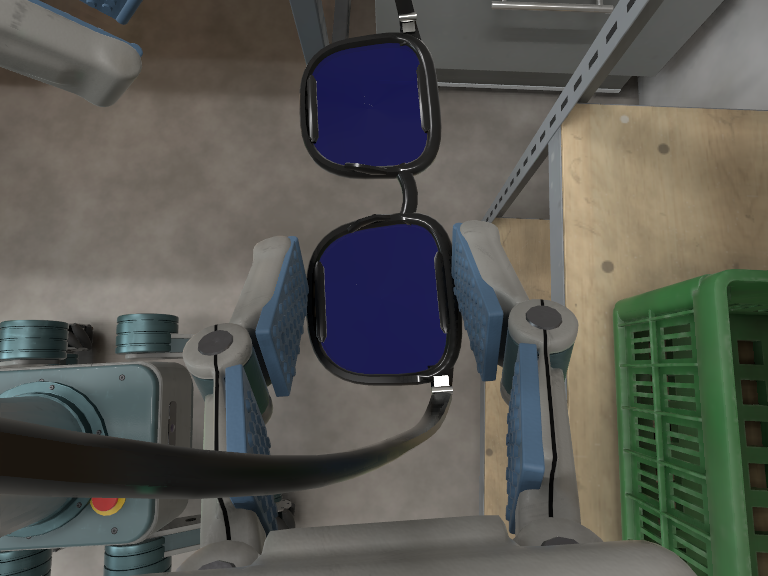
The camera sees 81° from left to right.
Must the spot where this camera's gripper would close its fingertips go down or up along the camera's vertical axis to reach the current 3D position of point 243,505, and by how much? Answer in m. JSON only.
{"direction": "down", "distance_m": 0.038}

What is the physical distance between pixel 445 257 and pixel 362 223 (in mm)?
30

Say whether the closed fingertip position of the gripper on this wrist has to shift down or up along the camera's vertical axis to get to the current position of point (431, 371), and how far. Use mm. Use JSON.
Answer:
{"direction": "down", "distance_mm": 27}

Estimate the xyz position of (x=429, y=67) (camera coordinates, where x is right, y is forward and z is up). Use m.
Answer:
(0.017, 0.165, 0.080)

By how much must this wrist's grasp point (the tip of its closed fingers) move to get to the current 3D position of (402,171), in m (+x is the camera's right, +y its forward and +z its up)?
(0.008, 0.021, 0.040)

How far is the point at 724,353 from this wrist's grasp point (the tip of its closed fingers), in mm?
323

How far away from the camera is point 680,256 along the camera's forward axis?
520mm

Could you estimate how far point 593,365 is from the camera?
499 millimetres

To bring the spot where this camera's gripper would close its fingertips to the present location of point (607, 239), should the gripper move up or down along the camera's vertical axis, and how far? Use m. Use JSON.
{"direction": "up", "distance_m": 0.056}

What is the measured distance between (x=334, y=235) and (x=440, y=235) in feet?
0.12

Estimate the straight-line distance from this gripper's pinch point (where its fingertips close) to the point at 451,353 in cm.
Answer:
3.2

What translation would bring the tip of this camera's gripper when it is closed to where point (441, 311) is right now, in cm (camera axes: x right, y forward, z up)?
(2.0, 1.0, -0.8)

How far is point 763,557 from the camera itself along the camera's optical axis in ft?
1.52

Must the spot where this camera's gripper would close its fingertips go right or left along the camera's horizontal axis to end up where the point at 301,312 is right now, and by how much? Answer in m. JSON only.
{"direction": "left", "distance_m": 0.024}

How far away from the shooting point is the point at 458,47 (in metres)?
0.91

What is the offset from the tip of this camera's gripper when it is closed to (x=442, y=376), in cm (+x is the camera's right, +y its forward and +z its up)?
(2.0, 0.5, -2.8)

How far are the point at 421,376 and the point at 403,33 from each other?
12.5cm

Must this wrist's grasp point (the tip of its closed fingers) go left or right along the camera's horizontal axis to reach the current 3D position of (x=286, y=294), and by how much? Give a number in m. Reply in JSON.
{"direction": "left", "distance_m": 0.025}

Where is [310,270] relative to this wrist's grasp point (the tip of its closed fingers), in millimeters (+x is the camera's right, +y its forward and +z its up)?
(-23, 15, 5)

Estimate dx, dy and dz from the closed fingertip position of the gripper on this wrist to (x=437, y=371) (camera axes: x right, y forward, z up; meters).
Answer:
(0.018, 0.006, -0.027)
